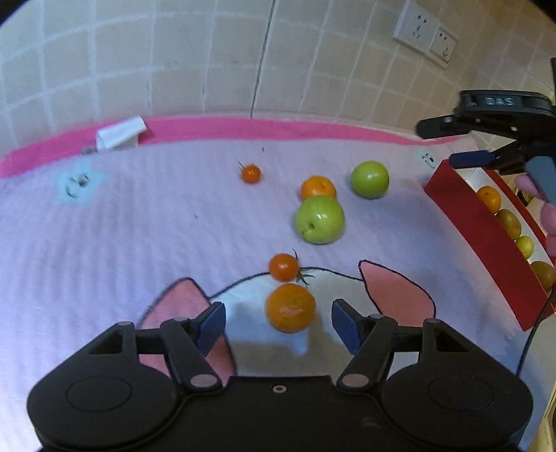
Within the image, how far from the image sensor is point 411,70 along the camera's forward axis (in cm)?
34.8

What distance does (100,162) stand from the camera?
254mm

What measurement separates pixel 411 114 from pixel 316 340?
0.501 m

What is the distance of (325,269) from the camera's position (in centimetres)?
24.2

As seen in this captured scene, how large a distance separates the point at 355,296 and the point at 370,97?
1.177 ft

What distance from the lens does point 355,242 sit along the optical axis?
0.280 m

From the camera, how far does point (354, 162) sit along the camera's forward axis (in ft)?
1.226

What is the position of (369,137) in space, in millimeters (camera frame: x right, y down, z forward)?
(164, -194, 420)

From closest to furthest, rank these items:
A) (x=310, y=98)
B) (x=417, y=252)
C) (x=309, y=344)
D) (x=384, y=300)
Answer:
(x=309, y=344) < (x=384, y=300) < (x=417, y=252) < (x=310, y=98)

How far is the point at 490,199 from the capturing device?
1.203ft

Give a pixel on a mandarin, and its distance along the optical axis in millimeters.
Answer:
(290,307), 178 millimeters

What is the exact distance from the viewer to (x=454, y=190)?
32.4 cm

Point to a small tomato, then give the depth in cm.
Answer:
[283, 267], 20.7 cm

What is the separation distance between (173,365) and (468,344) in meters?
0.097

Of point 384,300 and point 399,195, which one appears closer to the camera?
point 384,300

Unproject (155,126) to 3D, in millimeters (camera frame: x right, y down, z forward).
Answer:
(-164, -155, 286)

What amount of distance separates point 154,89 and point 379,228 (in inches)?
13.52

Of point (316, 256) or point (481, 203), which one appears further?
point (481, 203)

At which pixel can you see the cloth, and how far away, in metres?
(139,226), 0.224 metres

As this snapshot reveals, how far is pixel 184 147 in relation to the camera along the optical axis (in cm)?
30.0
